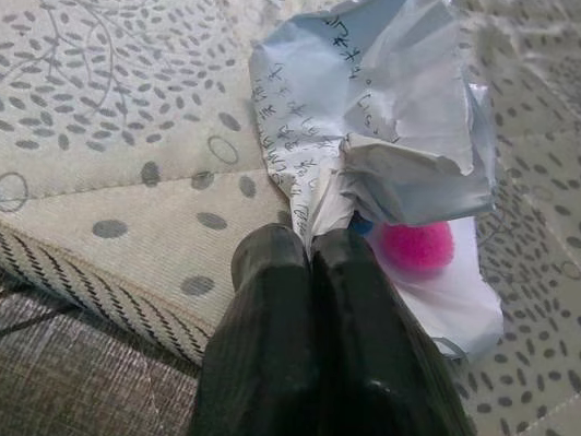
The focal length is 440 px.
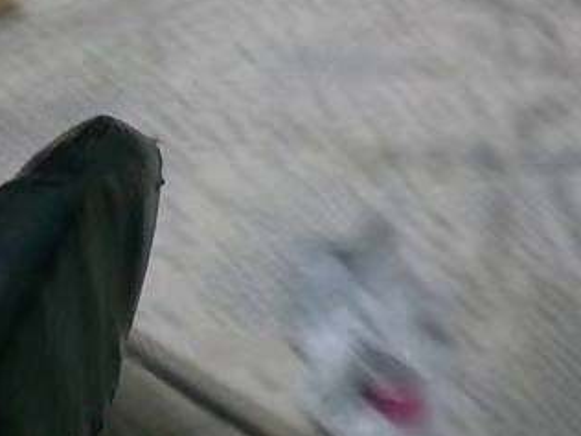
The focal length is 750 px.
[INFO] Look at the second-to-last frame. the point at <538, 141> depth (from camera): 22 cm
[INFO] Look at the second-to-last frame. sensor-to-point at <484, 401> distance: 13 cm
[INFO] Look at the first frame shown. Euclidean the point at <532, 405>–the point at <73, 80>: 17 cm
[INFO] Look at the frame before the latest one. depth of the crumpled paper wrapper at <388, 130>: 12 cm
